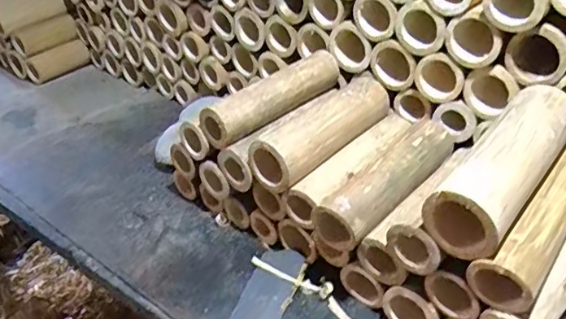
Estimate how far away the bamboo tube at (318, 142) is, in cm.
55.2
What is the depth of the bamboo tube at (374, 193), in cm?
50.5
